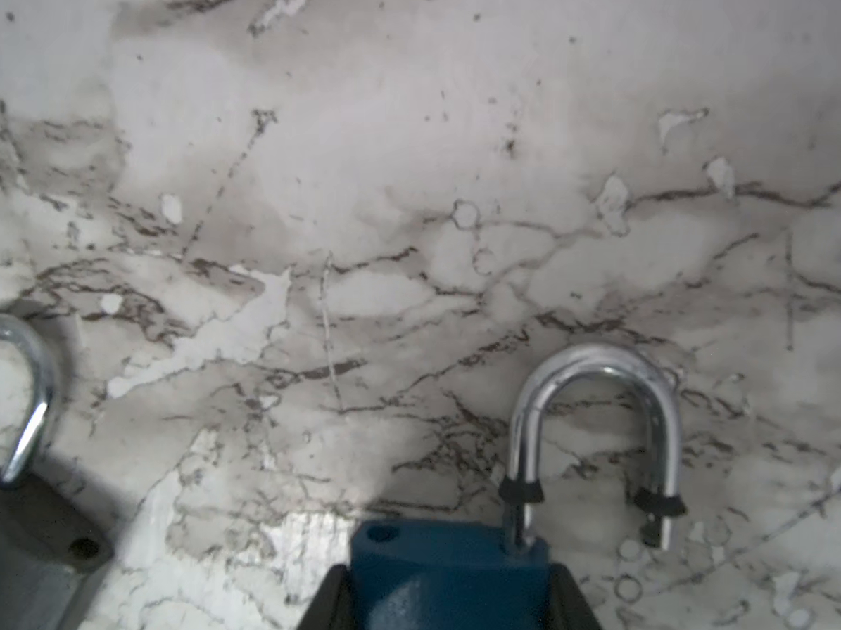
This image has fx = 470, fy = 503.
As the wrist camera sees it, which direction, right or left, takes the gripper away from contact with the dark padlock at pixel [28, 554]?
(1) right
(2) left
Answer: (1)
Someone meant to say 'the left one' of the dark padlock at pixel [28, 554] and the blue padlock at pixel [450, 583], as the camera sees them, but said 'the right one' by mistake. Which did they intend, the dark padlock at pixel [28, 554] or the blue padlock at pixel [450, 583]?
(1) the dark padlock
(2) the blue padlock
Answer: (1)
